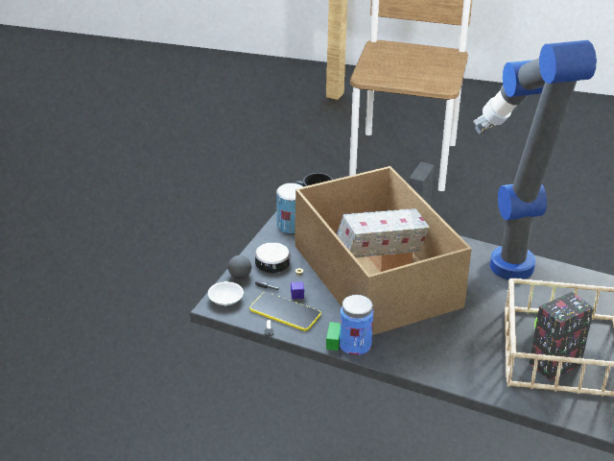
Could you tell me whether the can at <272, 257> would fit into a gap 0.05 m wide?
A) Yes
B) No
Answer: B
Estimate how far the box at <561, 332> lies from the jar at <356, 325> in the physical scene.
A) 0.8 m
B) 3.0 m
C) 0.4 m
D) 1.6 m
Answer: C
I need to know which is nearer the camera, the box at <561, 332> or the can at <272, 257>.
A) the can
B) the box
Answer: B
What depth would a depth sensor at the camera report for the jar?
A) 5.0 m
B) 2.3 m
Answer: B
